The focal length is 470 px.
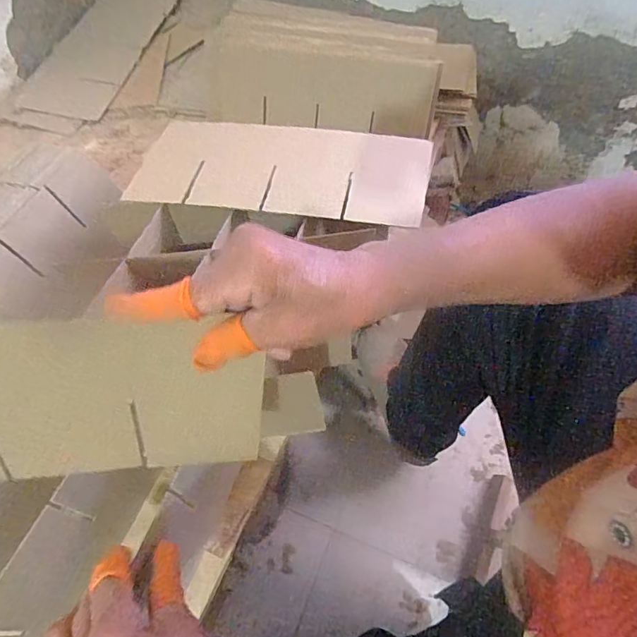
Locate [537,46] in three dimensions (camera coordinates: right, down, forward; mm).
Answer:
(396, -490, 838)

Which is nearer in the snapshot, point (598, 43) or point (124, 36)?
point (598, 43)

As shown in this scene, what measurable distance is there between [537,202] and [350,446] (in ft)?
1.934

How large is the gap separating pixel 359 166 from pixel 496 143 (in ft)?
2.196

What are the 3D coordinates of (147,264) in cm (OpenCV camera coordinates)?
(-16.6, -5.2, 45.9)

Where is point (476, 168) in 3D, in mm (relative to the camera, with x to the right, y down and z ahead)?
(368, -347, 1081)

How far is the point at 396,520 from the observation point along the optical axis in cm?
75.4

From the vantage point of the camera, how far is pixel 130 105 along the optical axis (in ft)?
2.653

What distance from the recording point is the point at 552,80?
0.881 metres

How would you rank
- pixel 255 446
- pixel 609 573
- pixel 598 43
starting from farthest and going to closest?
1. pixel 598 43
2. pixel 255 446
3. pixel 609 573

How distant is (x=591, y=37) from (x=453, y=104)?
31.2cm

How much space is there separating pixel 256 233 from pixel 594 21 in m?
0.862

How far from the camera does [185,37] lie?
853mm

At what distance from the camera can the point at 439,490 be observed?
2.507 ft

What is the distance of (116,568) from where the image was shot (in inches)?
11.14

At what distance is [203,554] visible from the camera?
1.421ft

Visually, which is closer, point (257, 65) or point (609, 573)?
point (609, 573)

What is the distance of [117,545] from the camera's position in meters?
0.429

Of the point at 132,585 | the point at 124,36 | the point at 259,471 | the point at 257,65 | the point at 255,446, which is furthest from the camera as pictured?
the point at 124,36

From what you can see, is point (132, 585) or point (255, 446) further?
point (255, 446)

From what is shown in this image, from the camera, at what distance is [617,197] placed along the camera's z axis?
289 mm

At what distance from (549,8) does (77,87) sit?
83.3cm

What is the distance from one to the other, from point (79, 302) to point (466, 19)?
0.818 metres
